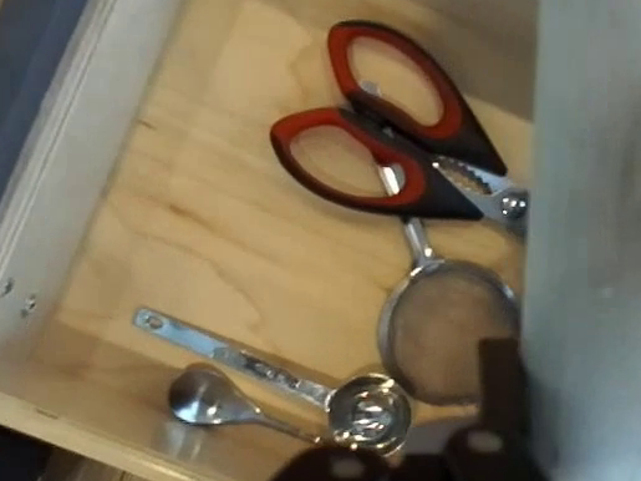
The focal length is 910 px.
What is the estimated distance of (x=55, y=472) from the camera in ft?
3.72

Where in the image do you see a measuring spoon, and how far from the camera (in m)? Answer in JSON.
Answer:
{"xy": [367, 413], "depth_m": 0.464}

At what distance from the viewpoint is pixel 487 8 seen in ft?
1.47

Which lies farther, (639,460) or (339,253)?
(339,253)

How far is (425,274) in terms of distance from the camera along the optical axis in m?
0.47

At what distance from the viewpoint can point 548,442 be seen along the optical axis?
148 mm

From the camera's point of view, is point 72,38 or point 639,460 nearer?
point 639,460

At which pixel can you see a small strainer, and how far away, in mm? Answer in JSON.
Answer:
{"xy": [448, 328], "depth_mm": 473}

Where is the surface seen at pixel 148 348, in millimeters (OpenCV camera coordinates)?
(-86, 56, 484)

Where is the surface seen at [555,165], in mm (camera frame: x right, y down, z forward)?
(38, -12, 146)

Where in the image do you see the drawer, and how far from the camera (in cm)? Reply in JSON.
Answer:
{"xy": [75, 86], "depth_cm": 43.3}

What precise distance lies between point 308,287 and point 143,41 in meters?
0.14

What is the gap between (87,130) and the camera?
45.5 cm

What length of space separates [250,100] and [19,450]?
0.67 m

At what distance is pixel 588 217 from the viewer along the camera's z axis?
142mm

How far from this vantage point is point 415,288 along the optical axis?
0.47 m

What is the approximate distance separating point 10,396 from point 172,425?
0.08m

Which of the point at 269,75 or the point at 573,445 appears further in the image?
the point at 269,75

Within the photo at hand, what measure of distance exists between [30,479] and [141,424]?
2.174 ft

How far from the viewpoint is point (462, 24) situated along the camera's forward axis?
477 mm
